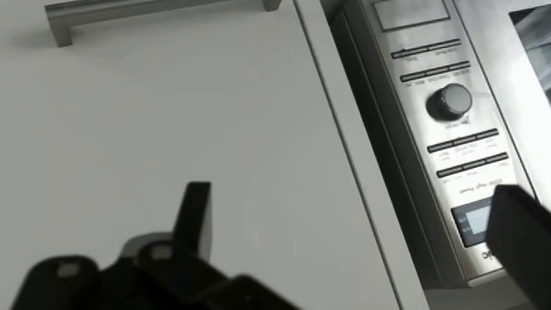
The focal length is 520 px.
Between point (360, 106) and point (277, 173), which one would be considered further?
point (360, 106)

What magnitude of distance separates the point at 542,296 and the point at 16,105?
35.7 centimetres

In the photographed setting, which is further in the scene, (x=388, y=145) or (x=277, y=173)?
(x=388, y=145)

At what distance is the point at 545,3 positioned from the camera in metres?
0.491

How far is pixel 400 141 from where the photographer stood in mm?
438

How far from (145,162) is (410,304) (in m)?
0.220

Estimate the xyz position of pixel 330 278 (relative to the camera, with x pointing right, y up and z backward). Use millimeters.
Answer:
(40, -91, -382)

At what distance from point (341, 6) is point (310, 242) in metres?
0.223

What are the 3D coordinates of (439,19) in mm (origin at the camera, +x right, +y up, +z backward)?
(144, 120, -459)

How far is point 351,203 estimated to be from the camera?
0.401 metres

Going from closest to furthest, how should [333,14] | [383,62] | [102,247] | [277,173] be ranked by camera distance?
[102,247] → [277,173] → [383,62] → [333,14]

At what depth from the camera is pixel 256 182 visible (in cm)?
39.5

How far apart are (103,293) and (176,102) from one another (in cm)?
30.3

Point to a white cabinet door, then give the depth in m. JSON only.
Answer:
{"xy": [79, 135], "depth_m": 0.376}

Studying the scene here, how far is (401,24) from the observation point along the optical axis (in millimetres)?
449

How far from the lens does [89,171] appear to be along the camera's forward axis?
37.2 centimetres

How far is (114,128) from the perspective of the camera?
0.384 meters

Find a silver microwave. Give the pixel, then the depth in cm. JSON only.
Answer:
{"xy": [416, 100], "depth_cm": 43.5}

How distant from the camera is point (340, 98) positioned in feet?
1.354
